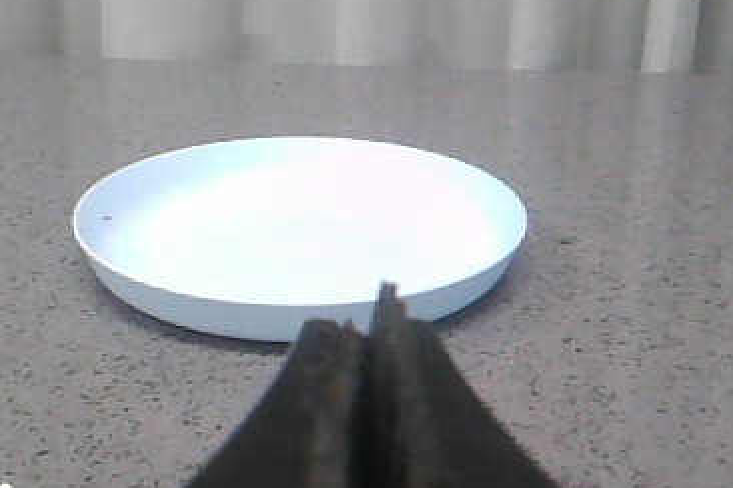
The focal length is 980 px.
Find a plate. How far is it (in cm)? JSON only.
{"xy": [237, 239], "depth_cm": 42.3}
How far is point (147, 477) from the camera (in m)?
0.267
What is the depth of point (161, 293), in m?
0.333
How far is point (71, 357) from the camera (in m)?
0.326
